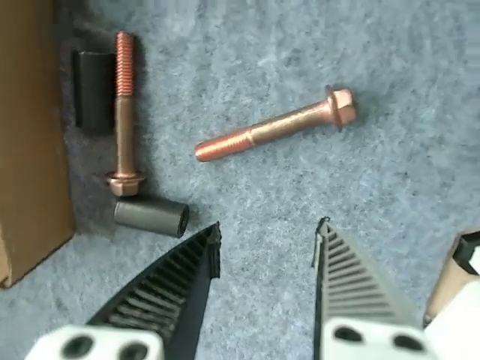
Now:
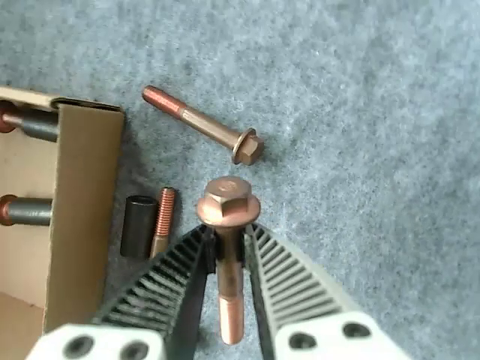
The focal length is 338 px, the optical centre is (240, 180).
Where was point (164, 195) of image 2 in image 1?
[119, 41]
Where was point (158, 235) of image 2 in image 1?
[121, 96]
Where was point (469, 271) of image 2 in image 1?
out of view
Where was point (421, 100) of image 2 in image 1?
out of view
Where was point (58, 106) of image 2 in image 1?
out of view
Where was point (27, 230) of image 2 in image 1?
out of view
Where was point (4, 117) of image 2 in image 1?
out of view
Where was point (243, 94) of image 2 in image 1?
out of view
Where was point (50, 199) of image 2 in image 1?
out of view
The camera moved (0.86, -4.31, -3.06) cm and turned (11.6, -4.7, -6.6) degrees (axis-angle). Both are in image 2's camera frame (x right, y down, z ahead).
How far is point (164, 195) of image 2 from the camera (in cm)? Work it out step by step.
Same point in image 1: (119, 41)
Lens distortion: small
With the camera's turn undone = (119, 41) rotated by (-11.6, 4.7, 6.6) degrees = (167, 108)
Parallax in y = 108 - 195 = -87 px
Pixels from centre = 108 - 180 = -72 px
Depth = (focal length · move down - pixels from centre · move ahead) / parallax = (338 · (-4.31) - (-72) · (-3.06)) / (-87) = (-1456.78 - 220.32) / (-87) = -1677.1 / (-87) = 19.3 cm
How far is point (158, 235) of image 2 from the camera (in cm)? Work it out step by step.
Same point in image 1: (121, 96)
Lens distortion: small
With the camera's turn undone = (121, 96) rotated by (-11.6, 4.7, 6.6) degrees = (161, 156)
Parallax in y = 156 - 235 = -79 px
Pixels from centre = 156 - 180 = -24 px
Depth = (focal length · move down - pixels from centre · move ahead) / parallax = (338 · (-4.31) - (-24) · (-3.06)) / (-79) = (-1456.78 - 73.44) / (-79) = -1530.22 / (-79) = 19.4 cm
